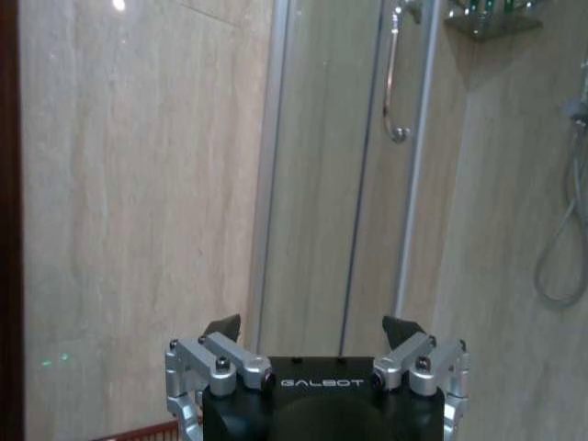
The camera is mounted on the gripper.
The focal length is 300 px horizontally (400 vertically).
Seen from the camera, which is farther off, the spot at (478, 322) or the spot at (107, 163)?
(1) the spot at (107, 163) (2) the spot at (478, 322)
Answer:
(2)
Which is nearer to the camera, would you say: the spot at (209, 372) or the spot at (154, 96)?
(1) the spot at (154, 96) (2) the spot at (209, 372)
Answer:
(2)
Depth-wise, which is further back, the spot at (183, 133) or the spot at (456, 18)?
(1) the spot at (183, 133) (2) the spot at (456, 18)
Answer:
(2)
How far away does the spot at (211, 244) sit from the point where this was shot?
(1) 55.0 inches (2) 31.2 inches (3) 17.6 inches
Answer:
(2)
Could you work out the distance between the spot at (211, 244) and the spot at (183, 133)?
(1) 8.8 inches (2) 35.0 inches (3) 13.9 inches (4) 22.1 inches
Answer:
(1)
